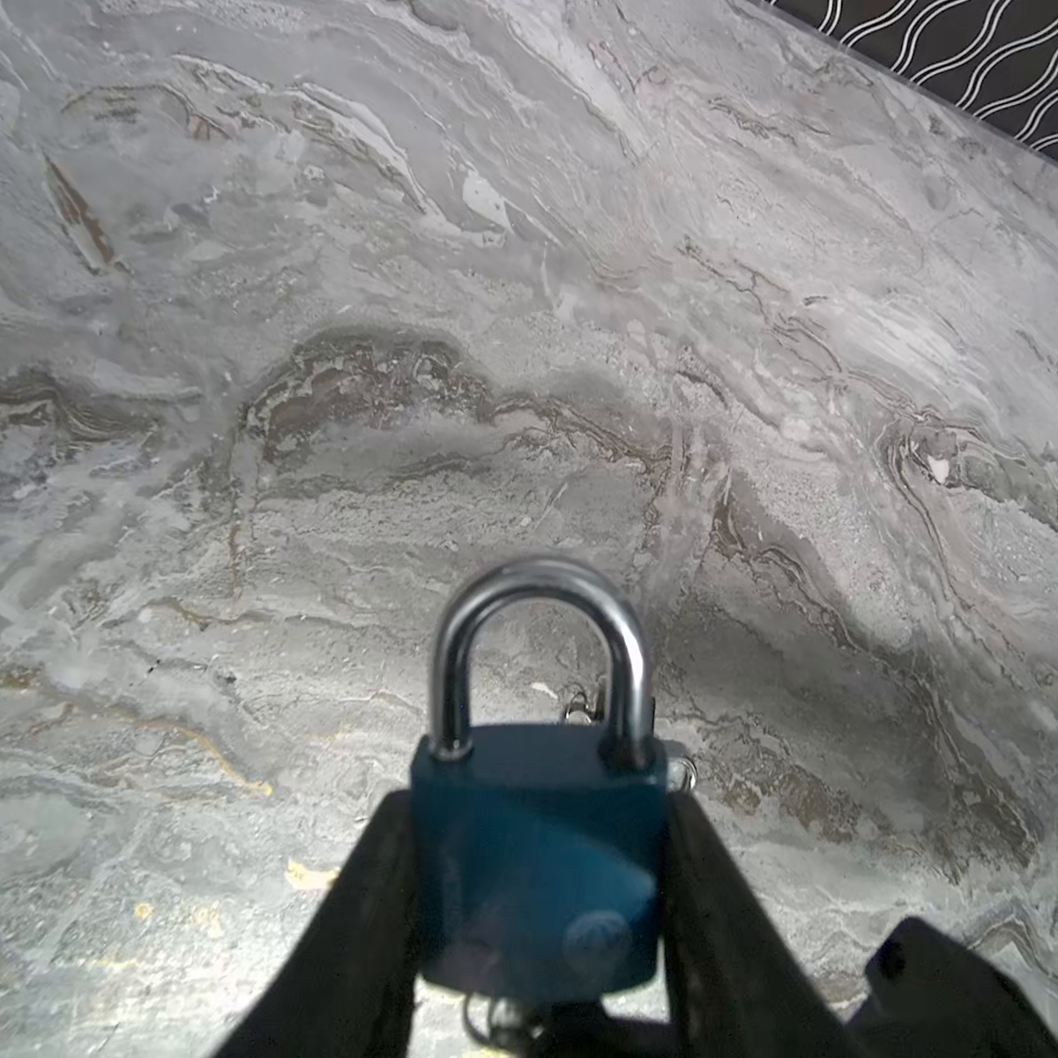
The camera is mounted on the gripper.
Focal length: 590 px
Which of the padlock or the steel shackle has the larger y coordinate if y increases downward in the image? the padlock
Scanning upward from the bottom edge of the image, which of the padlock or the steel shackle do you hit first? the padlock
